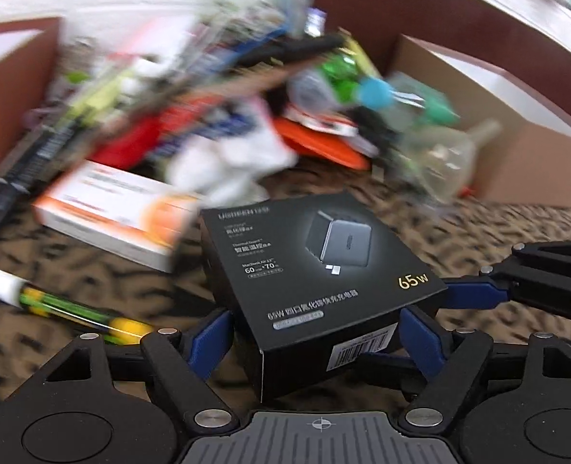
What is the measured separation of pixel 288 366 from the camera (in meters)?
0.136

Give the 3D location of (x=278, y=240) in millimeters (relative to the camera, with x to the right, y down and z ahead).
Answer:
(-3, 4, 169)

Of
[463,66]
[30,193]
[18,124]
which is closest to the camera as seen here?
[30,193]

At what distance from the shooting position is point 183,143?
28.8 centimetres

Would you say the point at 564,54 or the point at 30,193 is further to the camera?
the point at 564,54

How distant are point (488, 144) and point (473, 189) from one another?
0.059 meters

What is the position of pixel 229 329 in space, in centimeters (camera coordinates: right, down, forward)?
(-2.3, 4.0, 14.2)

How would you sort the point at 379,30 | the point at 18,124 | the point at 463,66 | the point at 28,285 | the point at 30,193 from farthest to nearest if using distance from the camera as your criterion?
the point at 463,66
the point at 379,30
the point at 18,124
the point at 30,193
the point at 28,285

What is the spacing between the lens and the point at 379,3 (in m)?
0.475

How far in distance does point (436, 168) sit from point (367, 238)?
20.9 cm

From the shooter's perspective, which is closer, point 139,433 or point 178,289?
point 139,433

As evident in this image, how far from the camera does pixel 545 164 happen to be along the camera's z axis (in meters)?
0.357

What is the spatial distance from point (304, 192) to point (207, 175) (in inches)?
4.14

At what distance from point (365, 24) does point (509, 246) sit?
405 millimetres

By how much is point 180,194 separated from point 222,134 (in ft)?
0.214

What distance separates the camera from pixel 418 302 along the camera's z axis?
0.150 meters

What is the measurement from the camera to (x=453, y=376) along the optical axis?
71 mm

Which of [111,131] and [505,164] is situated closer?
[111,131]

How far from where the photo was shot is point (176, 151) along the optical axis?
285 millimetres

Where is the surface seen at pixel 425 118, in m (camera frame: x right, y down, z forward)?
(0.149, -0.122, 0.351)

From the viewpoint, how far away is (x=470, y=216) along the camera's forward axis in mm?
357

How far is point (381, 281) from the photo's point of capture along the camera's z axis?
0.157 metres
